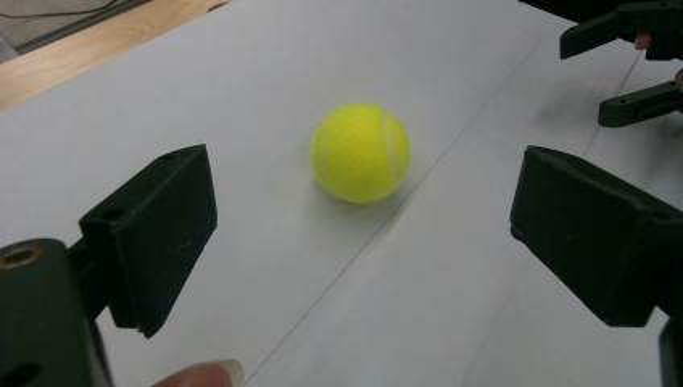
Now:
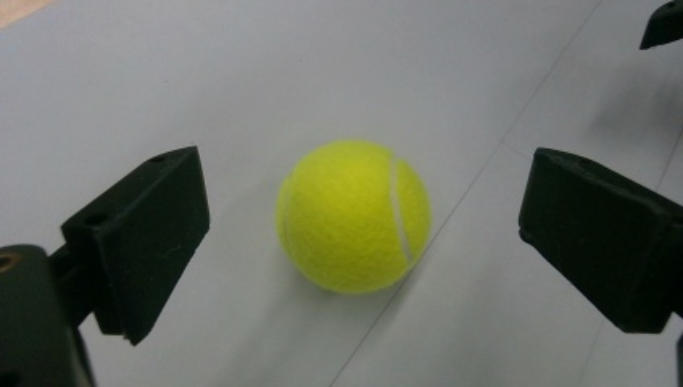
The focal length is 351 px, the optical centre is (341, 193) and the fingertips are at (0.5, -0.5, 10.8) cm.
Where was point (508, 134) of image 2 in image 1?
[472, 121]
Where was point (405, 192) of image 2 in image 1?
[393, 133]
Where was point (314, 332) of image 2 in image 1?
[333, 237]
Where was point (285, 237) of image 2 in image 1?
[317, 164]
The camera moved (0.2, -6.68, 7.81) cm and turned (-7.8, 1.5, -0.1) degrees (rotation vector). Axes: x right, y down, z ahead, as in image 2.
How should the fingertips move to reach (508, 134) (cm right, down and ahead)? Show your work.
Same point in image 1: (472, 121)
Lens distortion: small
Corrected for the turn = (472, 121) rotated by (7.8, -1.5, 0.1) degrees = (467, 71)
Disparity in y = 71 - 134 = -63 px
Pixels from centre = 71 - 193 = -122 px
Depth = (focal length · move down - pixels from centre · move ahead) / disparity = (351 · (-6.68) - (-122) · 7.81) / (-63) = (-2344.68 - (-952.82)) / (-63) = -1391.86 / (-63) = 22.1 cm
Right of the camera = (x - centre x) · depth / focal length = (508 - 341) · 22.1 / 351 = 10.5 cm
Down from the camera = (y - centre y) · depth / focal length = (134 - 193) · 22.1 / 351 = -3.7 cm
From the fingertips = (right, down, depth) - fingertips = (10.5, -3.7, 22.1) - (0.5, -0.5, 10.8) = (10.0, -3.2, 11.3) cm
Is that point where the fingertips would close? no
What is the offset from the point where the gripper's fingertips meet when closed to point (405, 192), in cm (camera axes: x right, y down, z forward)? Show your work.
Same point in image 1: (393, 133)
Lens distortion: small
Corrected for the turn = (393, 133) rotated by (7.8, -1.5, 0.1) degrees = (385, 83)
Disparity in y = 83 - 192 = -109 px
Pixels from centre = 83 - 193 = -110 px
Depth = (focal length · move down - pixels from centre · move ahead) / disparity = (351 · (-6.68) - (-110) · 7.81) / (-109) = (-2344.68 - (-859.1)) / (-109) = -1485.58 / (-109) = 13.6 cm
Right of the camera = (x - centre x) · depth / focal length = (405 - 341) · 13.6 / 351 = 2.5 cm
Down from the camera = (y - centre y) · depth / focal length = (192 - 193) · 13.6 / 351 = 0.0 cm
From the fingertips = (right, down, depth) - fingertips = (2.5, 0.0, 13.6) - (0.5, -0.5, 10.8) = (2.0, 0.5, 2.8) cm
Is that point where the fingertips would close? no
